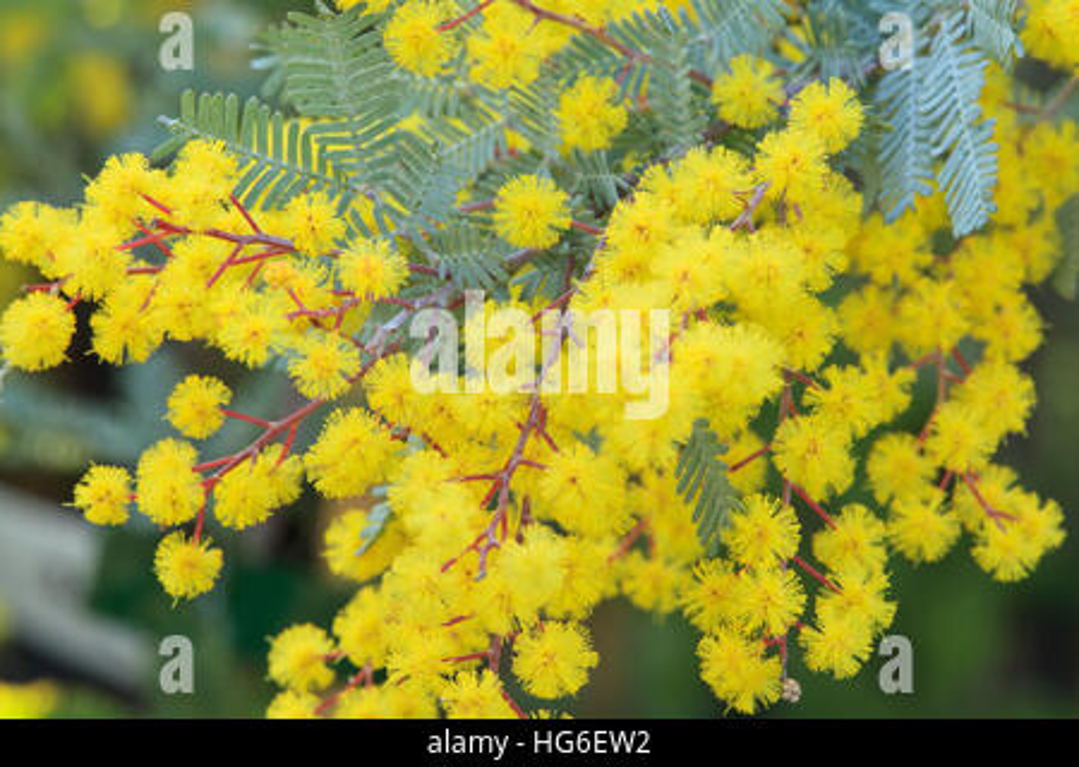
* **Distance (the yellow pom-pom flower near (169, 482), the small green leaflet near (706, 480)):** 6.2 cm
* **depth at the small green leaflet near (706, 480):** 16.8 cm
